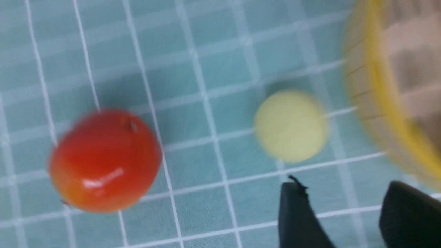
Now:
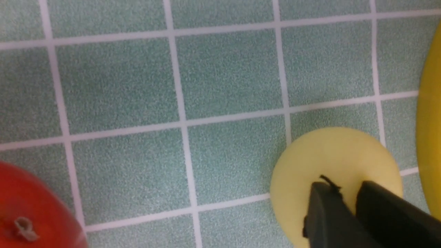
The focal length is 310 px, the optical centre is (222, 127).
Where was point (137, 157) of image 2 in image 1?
[183, 114]
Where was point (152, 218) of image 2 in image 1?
[193, 144]
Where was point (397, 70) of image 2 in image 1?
[329, 48]
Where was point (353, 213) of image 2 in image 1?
on the gripper
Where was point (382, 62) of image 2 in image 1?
[318, 45]
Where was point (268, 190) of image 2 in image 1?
[254, 127]
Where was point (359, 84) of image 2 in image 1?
[304, 61]
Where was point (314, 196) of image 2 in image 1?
on the gripper
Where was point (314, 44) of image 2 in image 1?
[272, 42]
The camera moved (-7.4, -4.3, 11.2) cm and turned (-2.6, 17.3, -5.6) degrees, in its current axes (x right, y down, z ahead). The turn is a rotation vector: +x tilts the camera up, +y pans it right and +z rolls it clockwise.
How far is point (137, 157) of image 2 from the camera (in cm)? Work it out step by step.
In image 1: (183, 114)
Lens distortion: small
Without the rotation = (183, 114) rotated by (2.6, -17.3, 5.6) degrees = (83, 89)
Disparity in y = 89 - 157 = -68 px
Pixels from centre = 89 - 127 = -38 px
Depth = (focal length * move down - pixels from centre * move ahead) / disparity = (310 * (-4.3) - (-38) * 11.2) / (-68) = (-1333 - (-425.6)) / (-68) = -907.4 / (-68) = 13.3 cm
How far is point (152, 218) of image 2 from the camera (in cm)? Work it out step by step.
In image 1: (193, 144)
Lens distortion: small
Without the rotation = (193, 144) rotated by (2.6, -17.3, 5.6) degrees = (92, 123)
Disparity in y = 123 - 218 = -95 px
Pixels from centre = 123 - 127 = -4 px
Depth = (focal length * move down - pixels from centre * move ahead) / disparity = (310 * (-4.3) - (-4) * 11.2) / (-95) = (-1333 - (-44.8)) / (-95) = -1288.2 / (-95) = 13.6 cm
